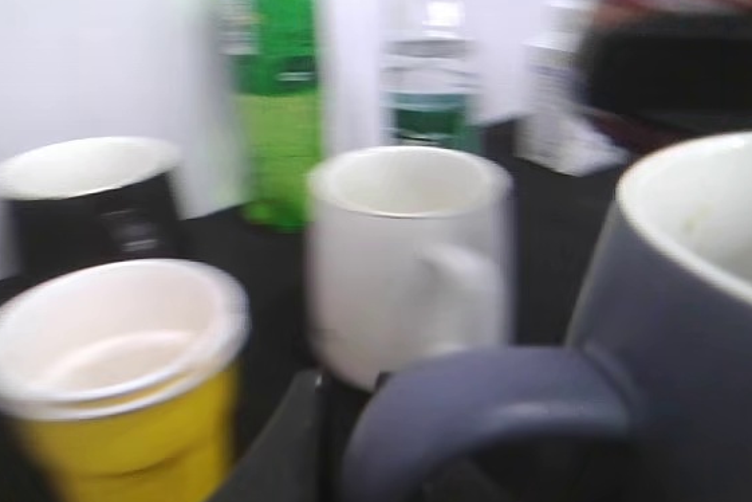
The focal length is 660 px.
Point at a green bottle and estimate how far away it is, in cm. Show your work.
Location: (271, 75)
Edge pixels: (234, 89), (319, 85)
Apparent size = sqrt((319 - 234)^2 + (89 - 85)^2) = 85 px
True size ≈ 5.2 cm
Depth = focal length * true size / apparent size = 660 * 5.2 / 85 = 40.4 cm
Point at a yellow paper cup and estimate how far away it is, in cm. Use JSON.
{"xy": [122, 399], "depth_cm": 17.3}
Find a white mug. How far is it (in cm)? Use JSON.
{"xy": [412, 258], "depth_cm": 25.7}
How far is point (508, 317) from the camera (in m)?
0.330
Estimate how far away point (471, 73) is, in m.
0.417
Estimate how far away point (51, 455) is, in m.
0.188
